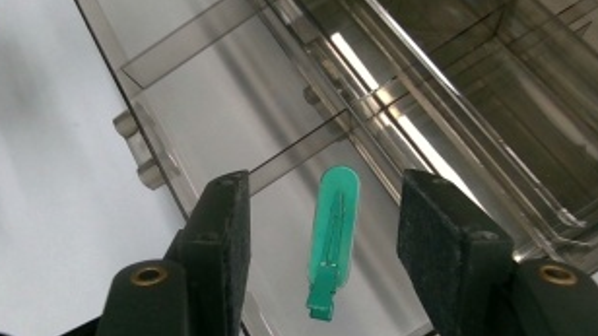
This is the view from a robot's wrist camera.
How wide do my fingers need to spread to hold the green clip?
Answer:
1.2 cm
From the camera, how far is the green clip?
Answer:
13.9 cm
